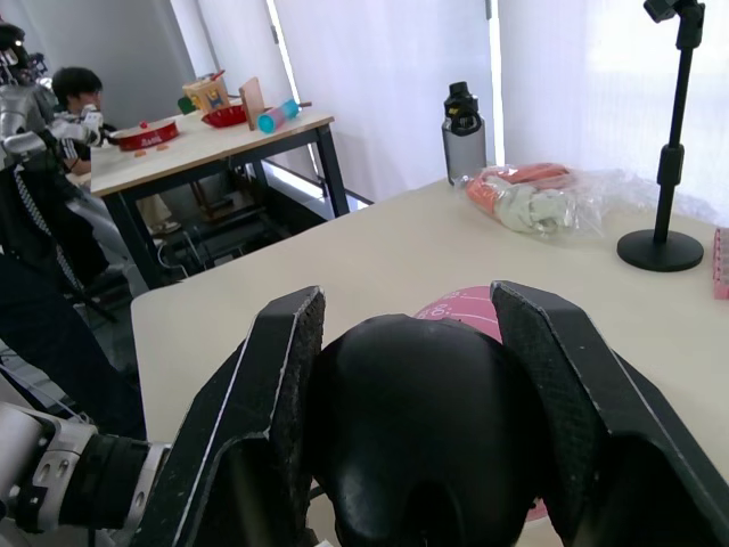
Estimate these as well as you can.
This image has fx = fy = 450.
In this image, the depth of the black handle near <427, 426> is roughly 6.4 centimetres.
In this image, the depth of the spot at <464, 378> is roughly 7.0 centimetres.
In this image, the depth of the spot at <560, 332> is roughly 6.9 centimetres.
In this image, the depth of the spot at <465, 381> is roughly 6.9 centimetres.
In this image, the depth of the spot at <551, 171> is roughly 77.7 centimetres.
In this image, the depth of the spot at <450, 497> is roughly 6.0 centimetres.
